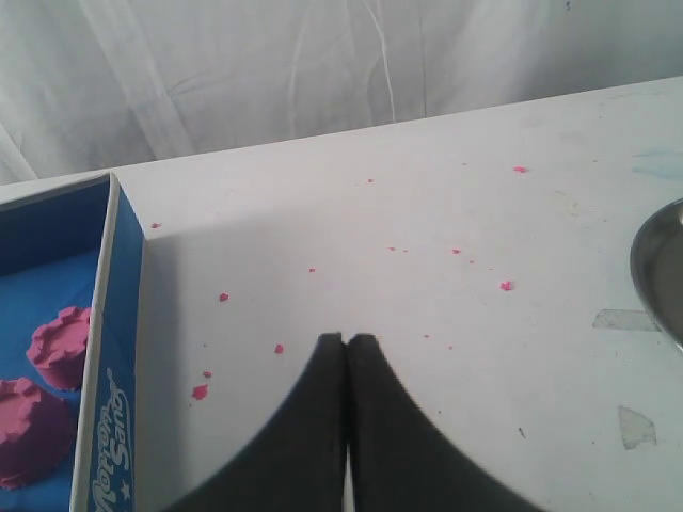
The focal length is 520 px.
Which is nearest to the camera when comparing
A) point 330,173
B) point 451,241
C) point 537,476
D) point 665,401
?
point 537,476

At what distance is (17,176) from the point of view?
2.745ft

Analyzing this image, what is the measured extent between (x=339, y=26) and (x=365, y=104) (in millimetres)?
116

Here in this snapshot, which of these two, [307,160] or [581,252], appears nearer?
[581,252]

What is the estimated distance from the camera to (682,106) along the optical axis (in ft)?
2.083

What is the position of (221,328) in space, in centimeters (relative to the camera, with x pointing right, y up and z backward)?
(-10.5, -8.4, -46.4)

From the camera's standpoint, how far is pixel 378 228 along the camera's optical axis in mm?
539

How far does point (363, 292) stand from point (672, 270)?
0.256 metres

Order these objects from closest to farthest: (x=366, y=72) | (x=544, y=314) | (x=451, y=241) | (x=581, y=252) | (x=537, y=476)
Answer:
(x=537, y=476) < (x=544, y=314) < (x=581, y=252) < (x=451, y=241) < (x=366, y=72)

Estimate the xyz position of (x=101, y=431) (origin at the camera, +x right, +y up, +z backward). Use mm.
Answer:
(-145, -121, -322)

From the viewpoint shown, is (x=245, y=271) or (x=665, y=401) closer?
(x=665, y=401)

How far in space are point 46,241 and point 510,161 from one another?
1.652 ft

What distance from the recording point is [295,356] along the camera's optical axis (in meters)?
0.428

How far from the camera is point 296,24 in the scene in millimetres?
689

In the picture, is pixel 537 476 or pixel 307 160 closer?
pixel 537 476

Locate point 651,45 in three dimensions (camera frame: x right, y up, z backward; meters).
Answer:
(0.420, 0.253, -0.716)

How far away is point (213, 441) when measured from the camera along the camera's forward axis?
1.248ft

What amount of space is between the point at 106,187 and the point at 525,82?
56.6 centimetres

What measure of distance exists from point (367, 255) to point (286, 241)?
90 millimetres

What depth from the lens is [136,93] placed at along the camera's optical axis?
2.441 feet

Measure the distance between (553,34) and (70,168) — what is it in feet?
2.385

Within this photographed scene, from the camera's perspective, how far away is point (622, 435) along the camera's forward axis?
34.2 cm

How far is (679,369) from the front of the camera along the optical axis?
1.219 feet
